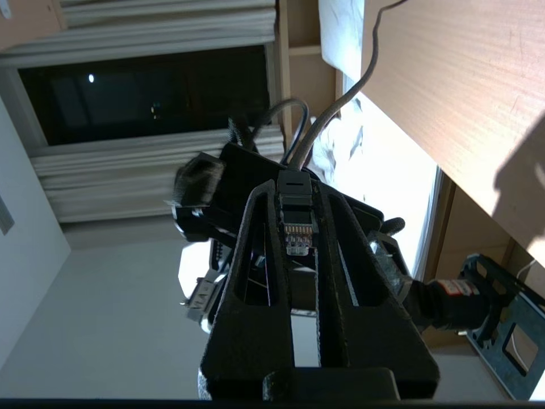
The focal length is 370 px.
The surface at x=479, y=308 appears at a camera distance of 23 inches.
Relative to the camera, the surface at x=126, y=151 sits at a depth of 103 inches.
Measured from the camera, the surface at x=263, y=169 is 10 inches away.
